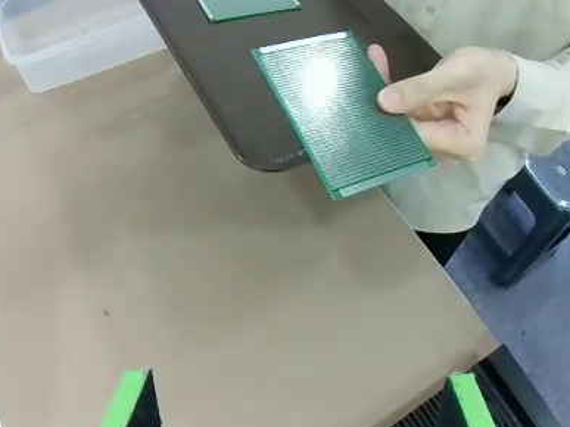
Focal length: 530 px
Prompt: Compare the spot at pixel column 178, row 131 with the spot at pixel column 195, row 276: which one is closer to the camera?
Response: spot at pixel column 195, row 276

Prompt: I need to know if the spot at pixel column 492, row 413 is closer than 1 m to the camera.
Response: yep

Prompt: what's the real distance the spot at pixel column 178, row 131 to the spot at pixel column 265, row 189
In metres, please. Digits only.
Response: 0.160

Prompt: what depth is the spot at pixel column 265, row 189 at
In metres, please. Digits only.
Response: 0.729

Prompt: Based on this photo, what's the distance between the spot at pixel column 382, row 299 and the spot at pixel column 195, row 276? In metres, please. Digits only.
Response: 0.241

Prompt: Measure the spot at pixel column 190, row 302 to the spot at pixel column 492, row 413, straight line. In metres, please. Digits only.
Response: 0.401

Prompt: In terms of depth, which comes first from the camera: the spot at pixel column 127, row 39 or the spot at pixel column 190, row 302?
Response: spot at pixel column 190, row 302

